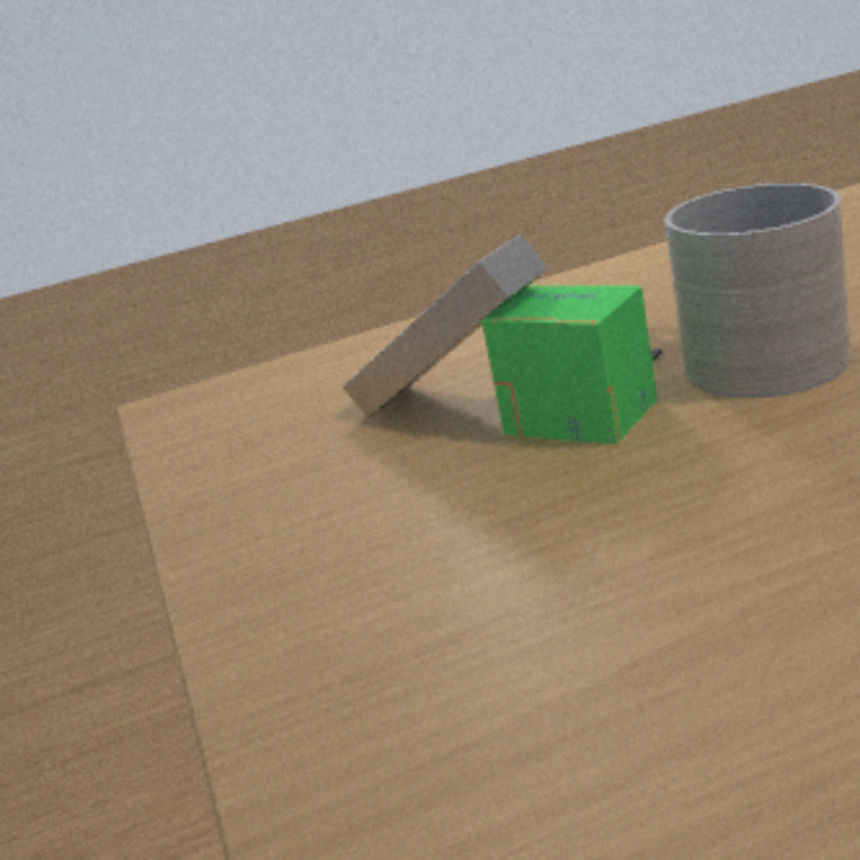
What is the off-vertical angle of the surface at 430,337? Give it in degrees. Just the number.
0
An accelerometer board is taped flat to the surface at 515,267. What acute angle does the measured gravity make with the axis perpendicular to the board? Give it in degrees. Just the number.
57
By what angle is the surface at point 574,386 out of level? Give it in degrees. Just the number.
90
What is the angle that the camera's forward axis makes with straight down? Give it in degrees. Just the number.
66
